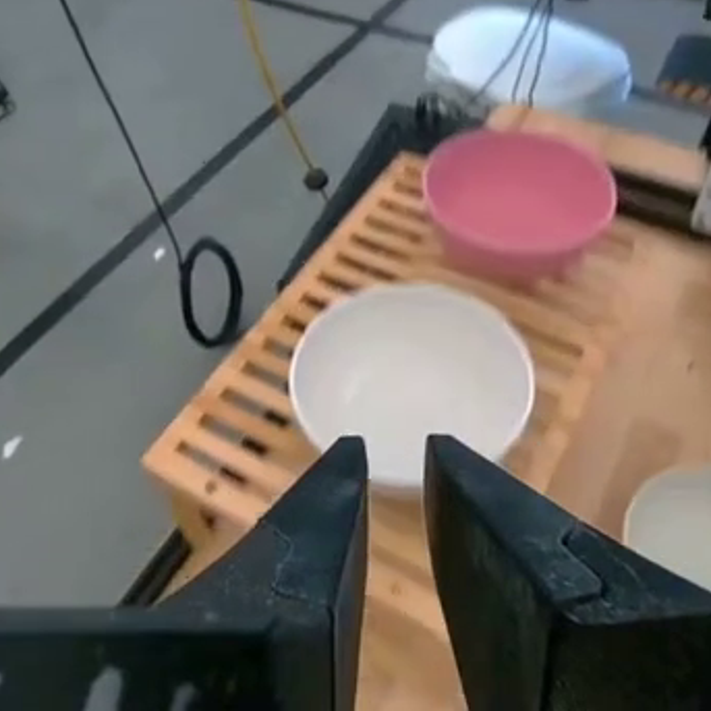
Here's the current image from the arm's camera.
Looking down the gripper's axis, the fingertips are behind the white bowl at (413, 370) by 33.6cm.
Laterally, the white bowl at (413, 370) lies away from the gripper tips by 3.7cm right.
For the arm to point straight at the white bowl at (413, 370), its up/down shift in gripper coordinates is 12.0cm down.
